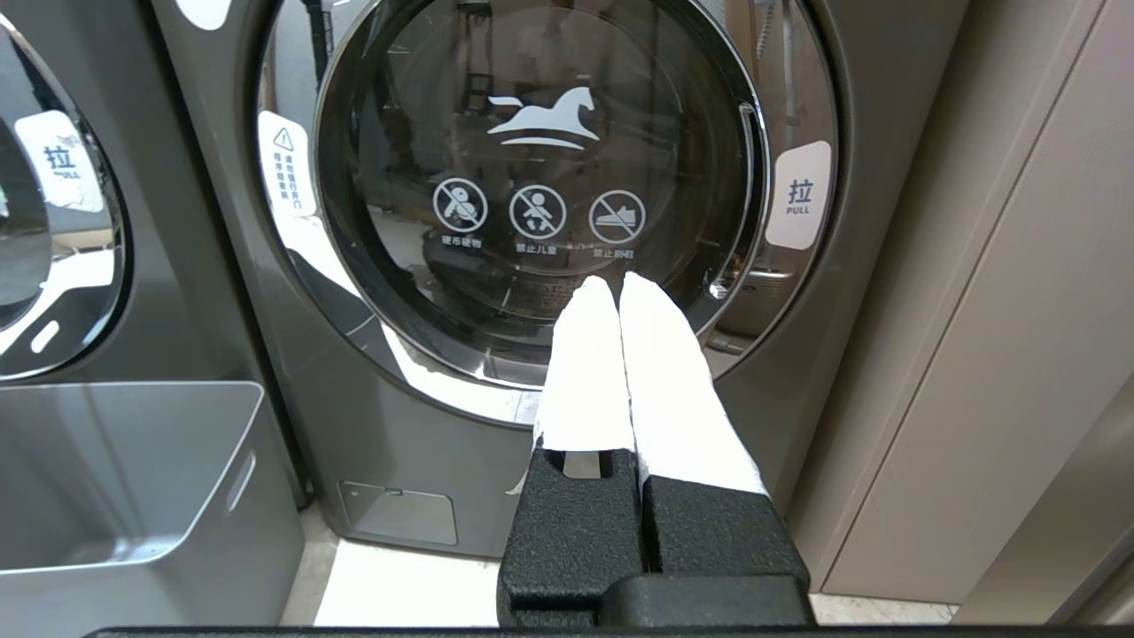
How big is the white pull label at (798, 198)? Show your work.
Actual size ≈ 9.5 cm
Edges: (791, 248), (807, 144)
Apparent size = √((807 - 791)² + (248 - 144)²) = 105 px
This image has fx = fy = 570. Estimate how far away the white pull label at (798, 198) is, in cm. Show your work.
Distance from the camera = focal length × actual size / apparent size = 570 × 9.5 / 105 = 51.6 cm
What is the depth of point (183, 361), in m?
0.719
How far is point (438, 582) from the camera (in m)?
0.834
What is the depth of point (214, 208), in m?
0.637
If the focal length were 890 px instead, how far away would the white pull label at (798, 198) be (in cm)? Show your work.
Distance from the camera = focal length × actual size / apparent size = 890 × 9.5 / 105 = 80.5 cm
